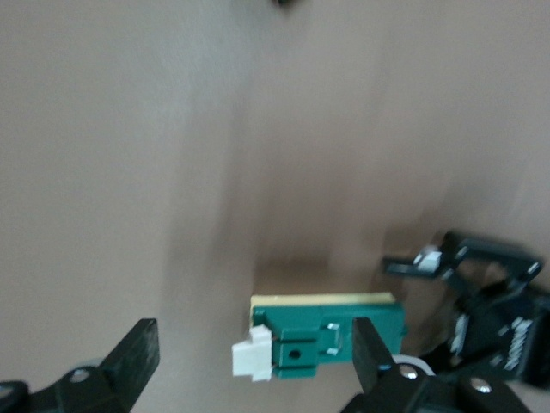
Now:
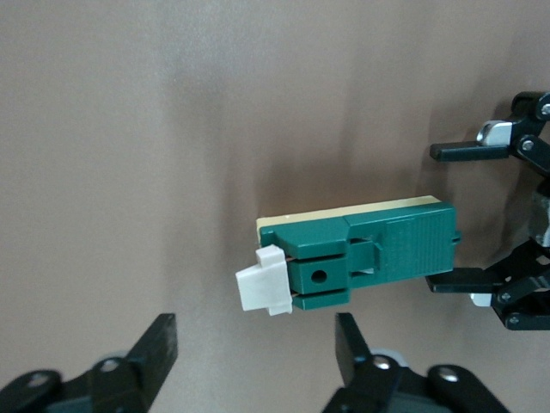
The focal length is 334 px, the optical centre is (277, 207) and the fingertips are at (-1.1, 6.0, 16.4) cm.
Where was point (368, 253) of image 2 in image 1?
[334, 337]
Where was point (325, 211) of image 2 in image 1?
[306, 296]
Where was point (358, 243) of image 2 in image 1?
[328, 328]
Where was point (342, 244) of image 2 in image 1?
[315, 332]
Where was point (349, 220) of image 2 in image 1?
[323, 310]
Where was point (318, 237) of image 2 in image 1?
[298, 323]
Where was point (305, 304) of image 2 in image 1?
[281, 374]
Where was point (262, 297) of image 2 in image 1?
[249, 366]
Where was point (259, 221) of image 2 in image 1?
[253, 299]
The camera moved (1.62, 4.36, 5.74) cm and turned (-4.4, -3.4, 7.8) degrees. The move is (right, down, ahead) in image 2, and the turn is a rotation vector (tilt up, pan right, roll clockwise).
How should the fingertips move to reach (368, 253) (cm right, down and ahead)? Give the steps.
Same point in image 1: (334, 337)
Lens distortion: small
Without the rotation = (334, 337) rotated by (4.4, 3.4, -7.8) degrees = (368, 300)
Shift in y = 300 - 253 = 47 px
Pixels from centre = 300 - 207 = 93 px
Depth = (focal length · move down - pixels from centre · move ahead) / shift = (334 · 4.36 - 93 · 5.74) / 47 = (1456.24 - 533.82) / 47 = 922.42 / 47 = 19.6 cm
Right of the camera = (x - centre x) · depth / focal length = (368 - 277) · 19.6 / 334 = 5.3 cm
Down from the camera = (y - centre y) · depth / focal length = (253 - 207) · 19.6 / 334 = 2.7 cm
Offset = (right, down, depth) - fingertips = (5.3, 2.7, 19.6) - (-1.1, 6.0, 16.4) = (6.4, -3.3, 3.2) cm
Between the fingers? no
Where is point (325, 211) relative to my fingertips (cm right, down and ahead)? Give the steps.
Same point in image 1: (306, 296)
Lens distortion: small
Without the rotation = (306, 296) rotated by (4.4, 3.4, -7.8) degrees = (335, 264)
Shift in y = 264 - 211 = 53 px
Pixels from centre = 264 - 207 = 57 px
Depth = (focal length · move down - pixels from centre · move ahead) / shift = (334 · 4.36 - 57 · 5.74) / 53 = (1456.24 - 327.18) / 53 = 1129.06 / 53 = 21.3 cm
Right of the camera = (x - centre x) · depth / focal length = (325 - 277) · 21.3 / 334 = 3.1 cm
Down from the camera = (y - centre y) · depth / focal length = (211 - 207) · 21.3 / 334 = 0.3 cm
Offset = (right, down, depth) - fingertips = (3.1, 0.3, 21.3) - (-1.1, 6.0, 16.4) = (4.2, -5.7, 4.9) cm
Between the fingers? no
